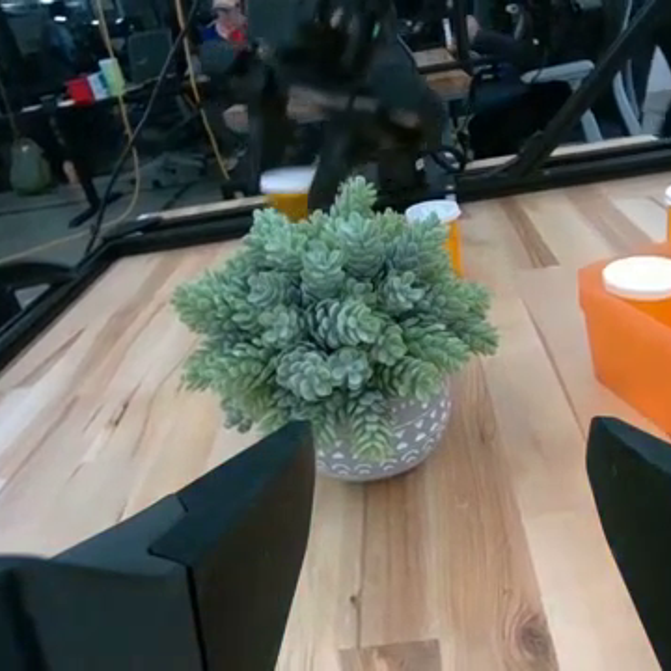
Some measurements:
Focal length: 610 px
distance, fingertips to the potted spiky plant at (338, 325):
15.3 centimetres
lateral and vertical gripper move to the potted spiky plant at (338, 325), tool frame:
left 3.8 centimetres, then down 2.5 centimetres
